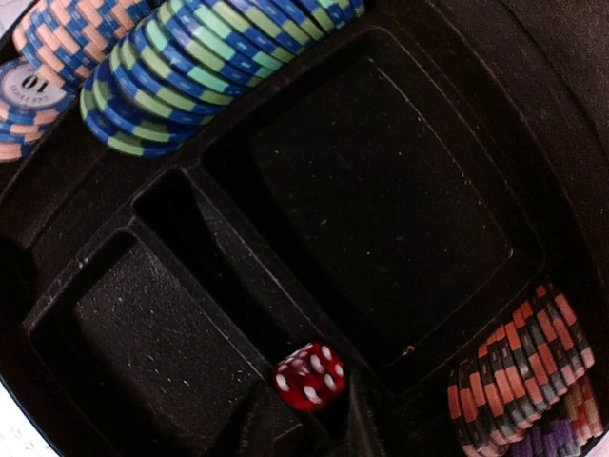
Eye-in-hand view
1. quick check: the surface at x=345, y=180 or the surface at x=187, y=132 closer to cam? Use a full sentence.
Looking at the surface at x=345, y=180 and the surface at x=187, y=132, what sits nearer the lens is the surface at x=187, y=132.
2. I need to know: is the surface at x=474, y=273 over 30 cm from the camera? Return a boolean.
False
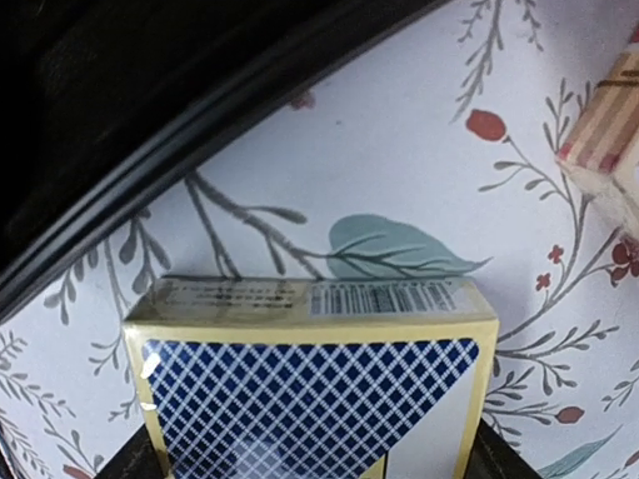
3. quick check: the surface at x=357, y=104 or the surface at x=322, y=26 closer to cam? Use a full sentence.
Looking at the surface at x=357, y=104 and the surface at x=322, y=26, what sits nearer the lens is the surface at x=322, y=26.
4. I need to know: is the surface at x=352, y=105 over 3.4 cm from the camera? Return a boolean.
True
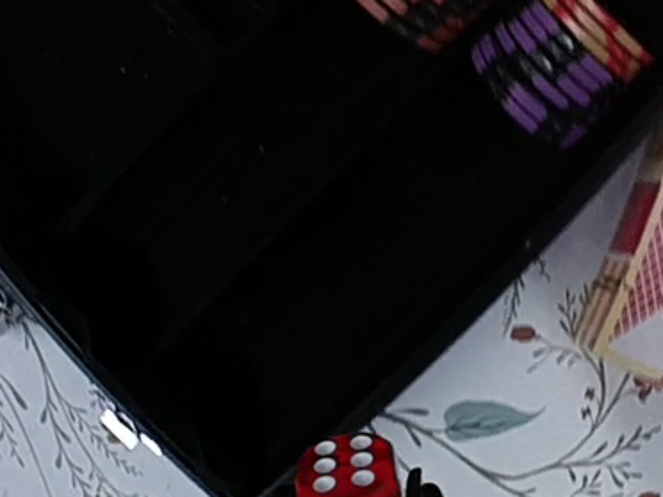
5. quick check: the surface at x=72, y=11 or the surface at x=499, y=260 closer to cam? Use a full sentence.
Looking at the surface at x=72, y=11 and the surface at x=499, y=260, what sits nearer the lens is the surface at x=499, y=260.
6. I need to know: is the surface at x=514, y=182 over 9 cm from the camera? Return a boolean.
True
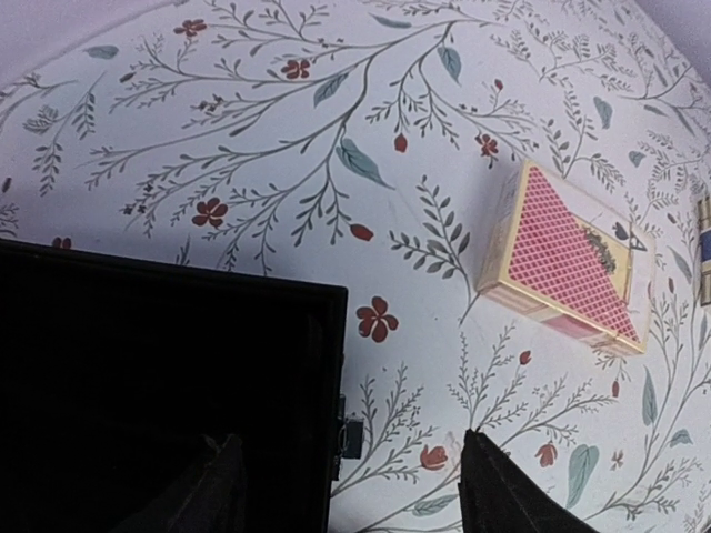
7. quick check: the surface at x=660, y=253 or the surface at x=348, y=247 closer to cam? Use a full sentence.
Looking at the surface at x=660, y=253 and the surface at x=348, y=247, what sits nearer the lens is the surface at x=348, y=247.
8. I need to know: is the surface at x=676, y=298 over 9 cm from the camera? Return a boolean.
True
